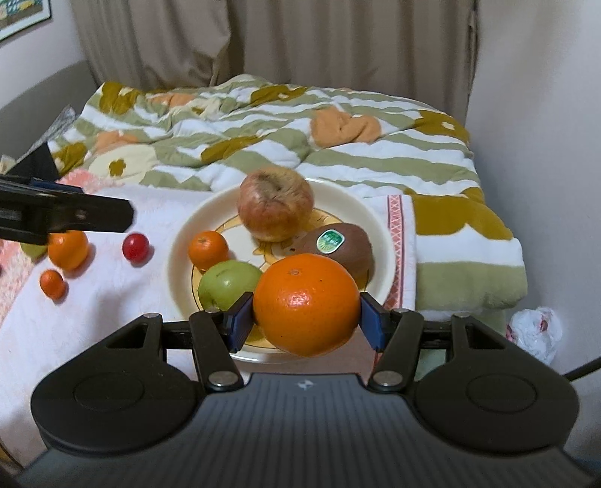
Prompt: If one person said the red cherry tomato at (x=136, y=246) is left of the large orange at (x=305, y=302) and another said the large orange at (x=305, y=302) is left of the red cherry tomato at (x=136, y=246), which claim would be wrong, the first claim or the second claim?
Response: the second claim

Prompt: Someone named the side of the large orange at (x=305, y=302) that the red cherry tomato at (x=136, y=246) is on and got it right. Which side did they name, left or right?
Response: left

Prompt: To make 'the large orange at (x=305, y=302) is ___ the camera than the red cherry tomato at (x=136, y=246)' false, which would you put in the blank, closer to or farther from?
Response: farther from

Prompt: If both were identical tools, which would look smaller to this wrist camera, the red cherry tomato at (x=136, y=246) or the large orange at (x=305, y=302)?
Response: the red cherry tomato

